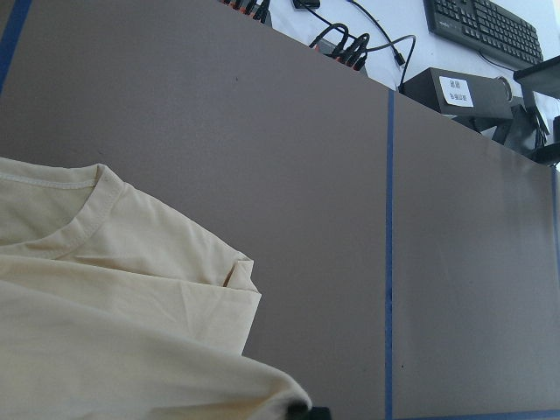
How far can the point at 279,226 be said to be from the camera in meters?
0.402

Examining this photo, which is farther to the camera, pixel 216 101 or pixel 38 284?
pixel 216 101

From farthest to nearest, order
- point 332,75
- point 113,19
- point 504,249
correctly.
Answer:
point 504,249, point 332,75, point 113,19

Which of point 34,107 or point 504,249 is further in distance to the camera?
point 504,249

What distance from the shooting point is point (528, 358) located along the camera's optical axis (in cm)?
57.8

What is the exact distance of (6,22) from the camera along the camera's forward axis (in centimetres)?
30.7

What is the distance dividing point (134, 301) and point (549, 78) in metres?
0.726

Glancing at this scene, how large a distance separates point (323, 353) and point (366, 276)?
0.099 m

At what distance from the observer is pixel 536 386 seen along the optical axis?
0.575 m

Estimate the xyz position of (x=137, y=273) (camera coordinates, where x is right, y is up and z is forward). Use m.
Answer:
(-0.111, -0.048, 0.318)

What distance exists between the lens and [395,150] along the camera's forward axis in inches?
20.49

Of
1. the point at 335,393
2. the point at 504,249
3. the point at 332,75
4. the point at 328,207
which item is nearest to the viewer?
the point at 335,393

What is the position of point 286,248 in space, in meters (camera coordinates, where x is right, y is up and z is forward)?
(0.006, -0.035, 0.400)

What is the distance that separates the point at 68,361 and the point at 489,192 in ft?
1.942

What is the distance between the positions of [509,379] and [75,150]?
587 millimetres

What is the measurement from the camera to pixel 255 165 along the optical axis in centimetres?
40.1

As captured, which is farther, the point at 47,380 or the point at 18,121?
the point at 18,121

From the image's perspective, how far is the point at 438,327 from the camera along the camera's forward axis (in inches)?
19.35

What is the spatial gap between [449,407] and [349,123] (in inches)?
13.84

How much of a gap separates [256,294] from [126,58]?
23.6 cm

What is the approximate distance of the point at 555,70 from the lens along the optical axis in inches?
25.53

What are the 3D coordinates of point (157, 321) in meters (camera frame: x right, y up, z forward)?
(-0.096, -0.085, 0.318)

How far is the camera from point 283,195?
412mm
